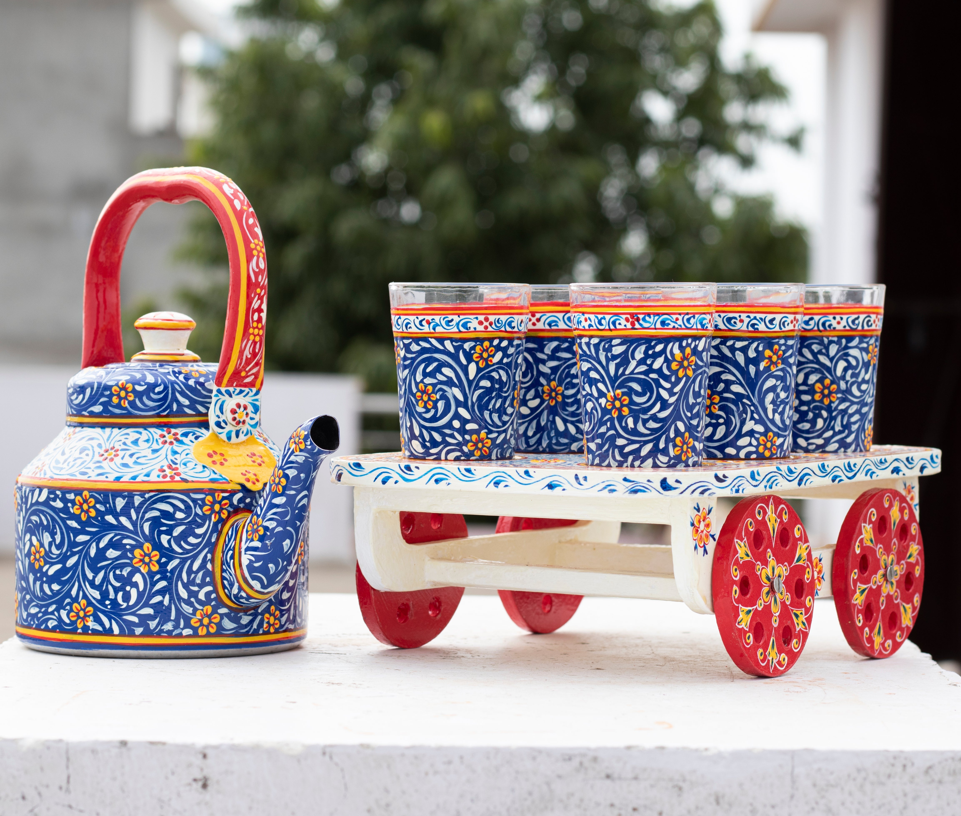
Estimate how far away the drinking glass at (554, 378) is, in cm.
119.2
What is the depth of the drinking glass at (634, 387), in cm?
110.3
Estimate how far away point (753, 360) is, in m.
1.154
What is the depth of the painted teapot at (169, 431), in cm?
115.6
